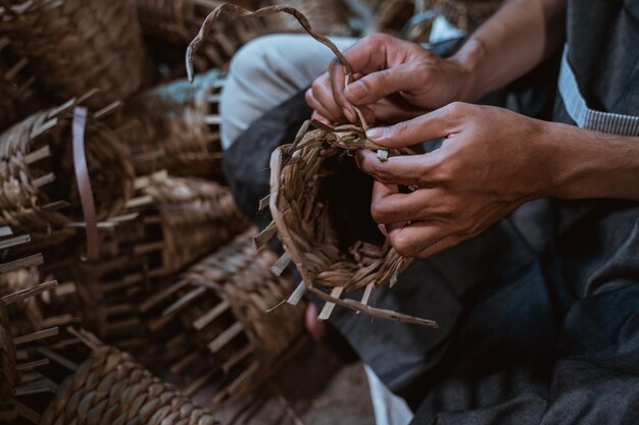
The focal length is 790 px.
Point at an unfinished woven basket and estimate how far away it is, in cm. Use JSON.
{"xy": [229, 320], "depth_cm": 78.9}
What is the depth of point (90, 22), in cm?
72.2
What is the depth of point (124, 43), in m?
0.783
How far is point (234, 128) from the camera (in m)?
0.725
